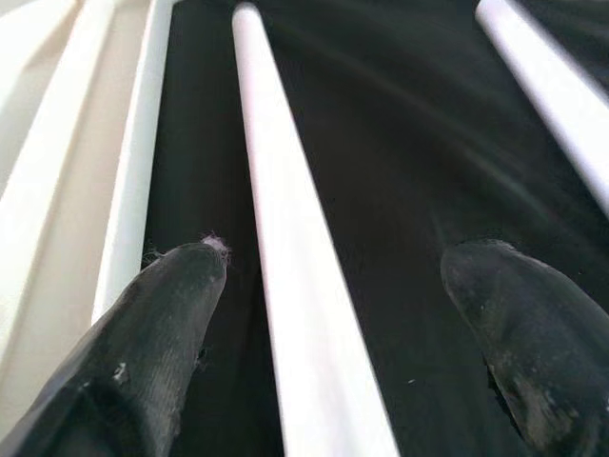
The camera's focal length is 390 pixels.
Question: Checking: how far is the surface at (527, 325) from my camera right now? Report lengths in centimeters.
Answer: approximately 6.9 centimeters

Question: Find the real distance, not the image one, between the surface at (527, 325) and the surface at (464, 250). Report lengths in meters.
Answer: approximately 0.027 meters

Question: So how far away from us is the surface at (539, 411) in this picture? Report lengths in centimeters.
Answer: approximately 6.5 centimeters

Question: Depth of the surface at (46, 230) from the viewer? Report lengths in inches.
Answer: approximately 7.3 inches

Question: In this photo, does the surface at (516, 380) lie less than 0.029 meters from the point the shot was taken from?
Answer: nope

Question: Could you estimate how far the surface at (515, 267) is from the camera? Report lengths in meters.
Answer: approximately 0.080 meters

